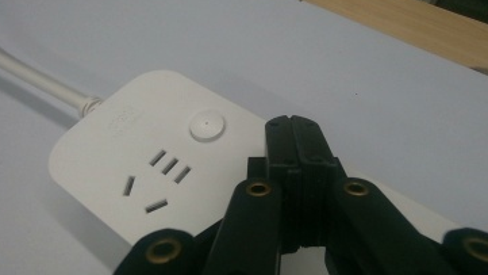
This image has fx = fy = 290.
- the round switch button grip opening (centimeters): 1.4
